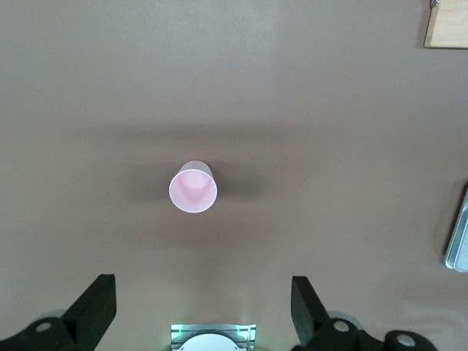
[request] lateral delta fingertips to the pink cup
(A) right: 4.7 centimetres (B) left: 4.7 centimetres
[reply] (B)
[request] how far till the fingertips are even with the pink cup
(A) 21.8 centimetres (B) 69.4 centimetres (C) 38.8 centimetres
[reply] (C)
